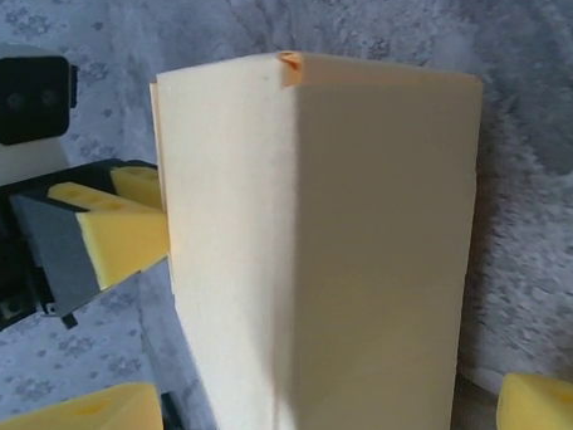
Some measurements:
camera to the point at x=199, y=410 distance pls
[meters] 0.446 m
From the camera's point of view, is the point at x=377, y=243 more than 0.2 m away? nope
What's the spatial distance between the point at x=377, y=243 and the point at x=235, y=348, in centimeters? 5.0 cm
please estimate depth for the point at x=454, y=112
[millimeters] 88 mm
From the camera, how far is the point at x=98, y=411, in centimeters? 8.0 cm
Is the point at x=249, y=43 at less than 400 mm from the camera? yep
